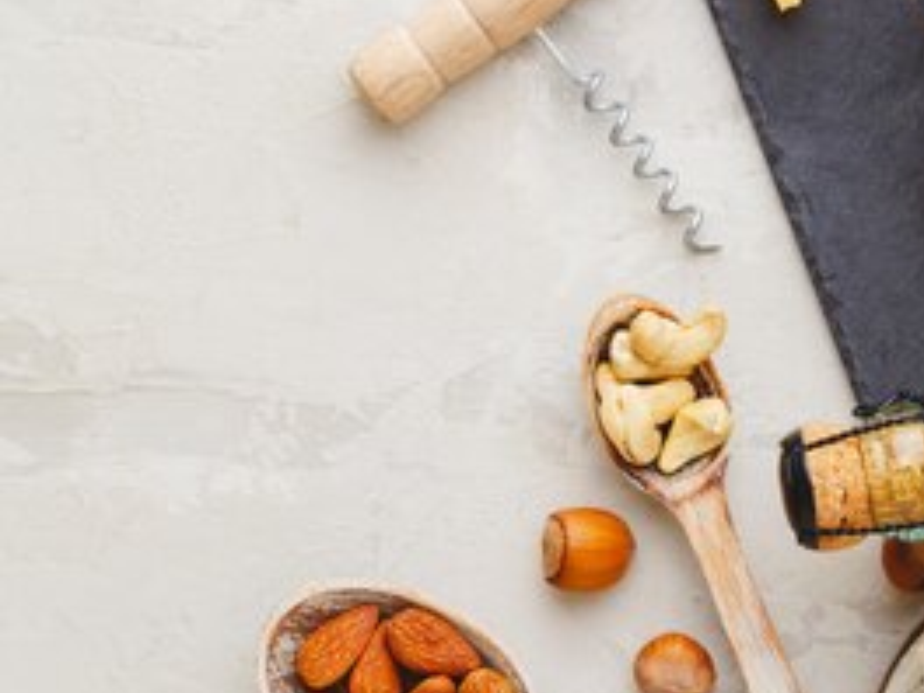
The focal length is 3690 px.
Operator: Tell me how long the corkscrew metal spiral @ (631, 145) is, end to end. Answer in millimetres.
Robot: approximately 70 mm
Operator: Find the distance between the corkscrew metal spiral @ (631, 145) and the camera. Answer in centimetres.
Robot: approximately 93.8 cm
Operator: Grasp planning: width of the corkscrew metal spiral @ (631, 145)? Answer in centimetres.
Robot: approximately 0.8 cm
